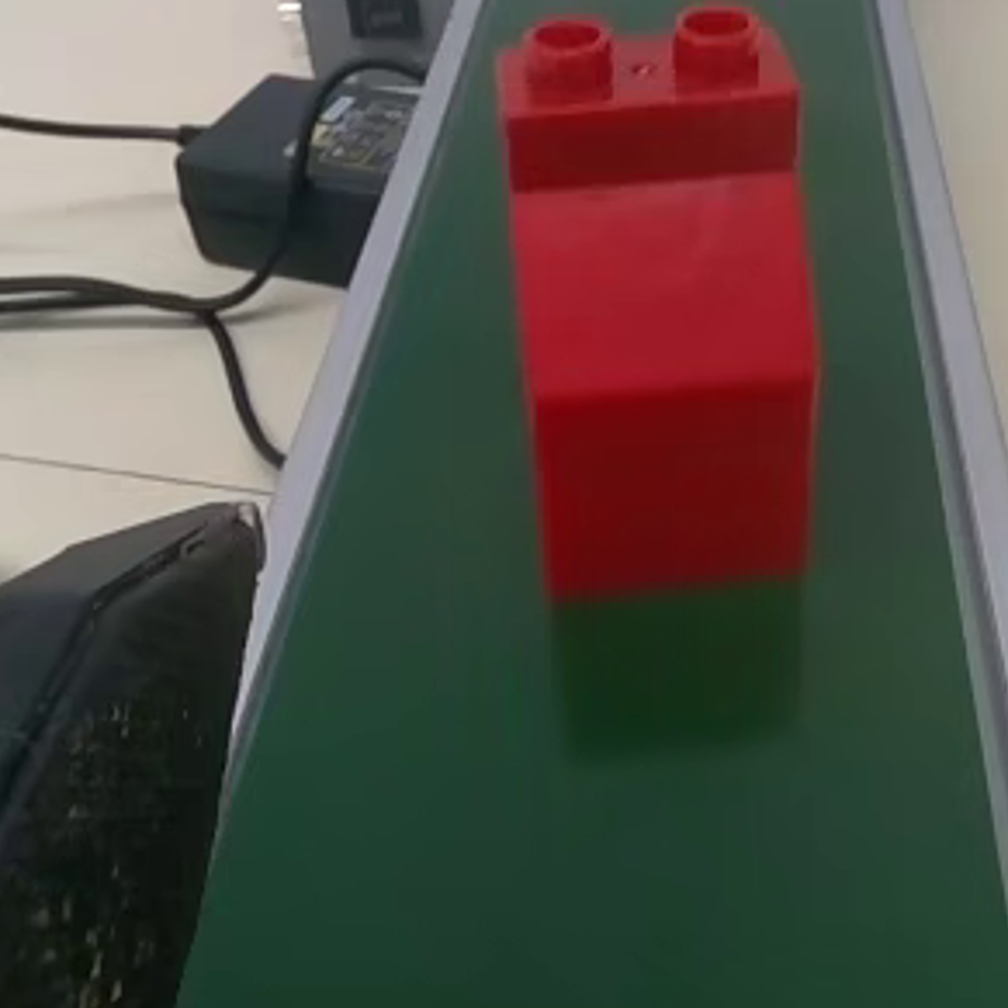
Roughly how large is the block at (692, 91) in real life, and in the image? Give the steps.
Real size ≈ 3.3 cm
Edges: (504, 108), (797, 83)
Apparent size = √((797 - 504)² + (108 - 83)²) = 294 px
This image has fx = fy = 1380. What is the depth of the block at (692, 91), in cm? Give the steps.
Depth = focal length · real size / apparent size = 1380 · 3.3 / 294 = 15.5 cm
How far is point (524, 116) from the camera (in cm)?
15.3
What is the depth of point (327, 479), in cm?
19.0
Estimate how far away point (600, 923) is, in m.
0.136
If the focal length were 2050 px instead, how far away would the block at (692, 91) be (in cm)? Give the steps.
Depth = focal length · real size / apparent size = 2050 · 3.3 / 294 = 23.0 cm
